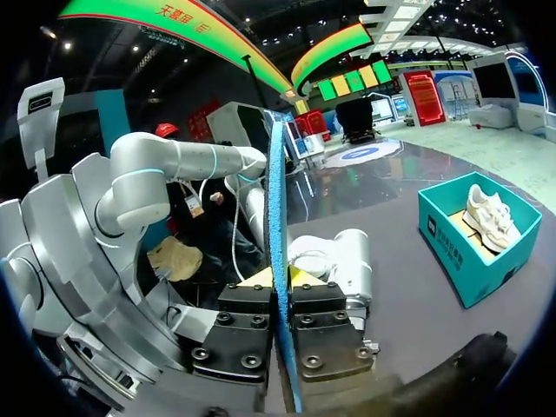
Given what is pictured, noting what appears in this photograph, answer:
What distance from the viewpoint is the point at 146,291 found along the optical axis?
2.578ft

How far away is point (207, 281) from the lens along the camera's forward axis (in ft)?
6.155

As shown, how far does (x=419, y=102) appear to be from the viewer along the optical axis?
4.789 metres

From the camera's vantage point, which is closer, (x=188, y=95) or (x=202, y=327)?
(x=202, y=327)

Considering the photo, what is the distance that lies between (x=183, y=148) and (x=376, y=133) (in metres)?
7.599

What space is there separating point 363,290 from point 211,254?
141.4 cm

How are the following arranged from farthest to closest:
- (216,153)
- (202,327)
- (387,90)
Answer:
(387,90) > (202,327) > (216,153)

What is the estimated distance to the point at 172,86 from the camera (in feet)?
17.893

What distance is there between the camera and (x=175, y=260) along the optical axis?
1.802 m

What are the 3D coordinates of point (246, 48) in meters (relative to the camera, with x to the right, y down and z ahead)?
(-1.319, -5.623, 5.028)

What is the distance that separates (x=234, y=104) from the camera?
480.2 centimetres

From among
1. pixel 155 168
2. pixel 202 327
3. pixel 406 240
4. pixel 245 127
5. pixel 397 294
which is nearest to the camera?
pixel 155 168

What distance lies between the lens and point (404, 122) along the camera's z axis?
579.0 cm

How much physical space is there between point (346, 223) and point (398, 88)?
804.1 centimetres

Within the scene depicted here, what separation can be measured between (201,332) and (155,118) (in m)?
7.927

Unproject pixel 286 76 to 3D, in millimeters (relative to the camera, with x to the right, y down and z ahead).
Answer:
(188, -5283, 6660)

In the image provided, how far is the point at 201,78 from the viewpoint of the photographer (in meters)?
5.912

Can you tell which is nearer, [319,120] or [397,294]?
[397,294]

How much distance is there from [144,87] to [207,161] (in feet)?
23.967

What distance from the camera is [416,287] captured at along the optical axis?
0.330 meters

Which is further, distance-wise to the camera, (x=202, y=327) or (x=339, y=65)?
(x=339, y=65)

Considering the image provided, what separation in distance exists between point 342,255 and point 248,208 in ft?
1.001

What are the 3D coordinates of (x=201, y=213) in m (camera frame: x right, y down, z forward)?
(-0.609, 0.102, 1.313)
